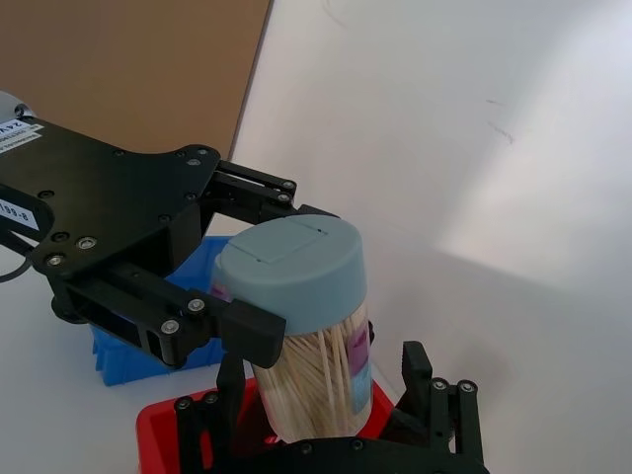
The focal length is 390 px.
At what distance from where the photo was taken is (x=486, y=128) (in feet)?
1.391

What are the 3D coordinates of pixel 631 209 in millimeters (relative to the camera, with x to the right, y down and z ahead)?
(266, -23, 322)

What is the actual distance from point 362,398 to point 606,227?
0.307m

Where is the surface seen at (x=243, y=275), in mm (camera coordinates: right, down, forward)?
(-24, 13, 134)

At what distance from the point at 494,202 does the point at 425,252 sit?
0.107 meters

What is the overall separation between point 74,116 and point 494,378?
0.780 metres

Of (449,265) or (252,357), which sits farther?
(449,265)

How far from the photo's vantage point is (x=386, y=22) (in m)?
0.537

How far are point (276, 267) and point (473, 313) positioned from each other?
1.238 feet

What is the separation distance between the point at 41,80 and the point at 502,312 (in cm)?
76.9

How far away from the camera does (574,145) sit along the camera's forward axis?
1.167ft

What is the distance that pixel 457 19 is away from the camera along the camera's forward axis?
45.0 cm

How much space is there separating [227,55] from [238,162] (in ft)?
0.759

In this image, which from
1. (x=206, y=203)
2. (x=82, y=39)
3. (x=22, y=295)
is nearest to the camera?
(x=206, y=203)

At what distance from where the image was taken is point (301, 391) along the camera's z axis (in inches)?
6.04

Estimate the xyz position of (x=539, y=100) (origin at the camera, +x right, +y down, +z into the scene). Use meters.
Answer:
(0.222, -0.135, 0.380)

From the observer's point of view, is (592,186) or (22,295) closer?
(592,186)

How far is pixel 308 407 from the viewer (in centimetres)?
15.6

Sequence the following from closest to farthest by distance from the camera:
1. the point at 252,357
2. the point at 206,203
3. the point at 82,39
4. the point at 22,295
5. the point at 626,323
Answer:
the point at 252,357, the point at 206,203, the point at 626,323, the point at 22,295, the point at 82,39

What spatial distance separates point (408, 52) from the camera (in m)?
0.508

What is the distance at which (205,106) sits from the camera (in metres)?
0.816

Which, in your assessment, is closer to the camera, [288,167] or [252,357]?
[252,357]

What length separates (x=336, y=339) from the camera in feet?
0.477
